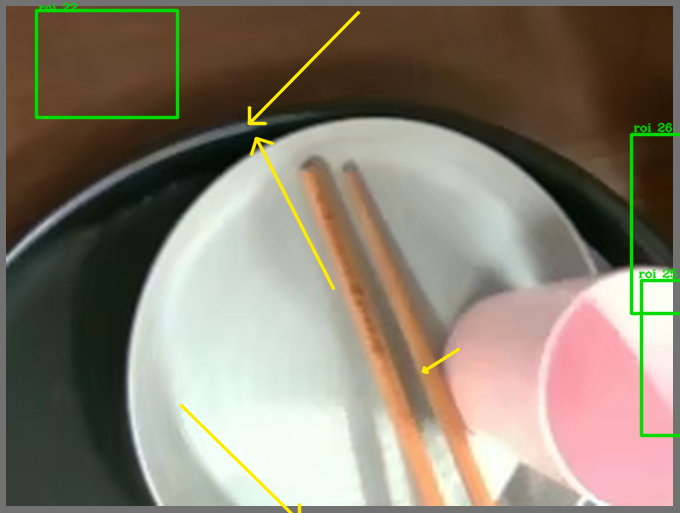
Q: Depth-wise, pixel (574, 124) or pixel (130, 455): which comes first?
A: pixel (130, 455)
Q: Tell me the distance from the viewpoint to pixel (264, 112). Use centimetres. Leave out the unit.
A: 34.6
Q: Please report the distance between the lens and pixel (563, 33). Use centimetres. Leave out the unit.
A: 40.9
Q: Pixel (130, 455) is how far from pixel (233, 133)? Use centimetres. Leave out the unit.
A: 12.2
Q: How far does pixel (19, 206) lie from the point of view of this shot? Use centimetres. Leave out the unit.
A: 33.3
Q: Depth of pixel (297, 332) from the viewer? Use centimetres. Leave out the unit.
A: 36.0
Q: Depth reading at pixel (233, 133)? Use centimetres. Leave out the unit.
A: 34.0
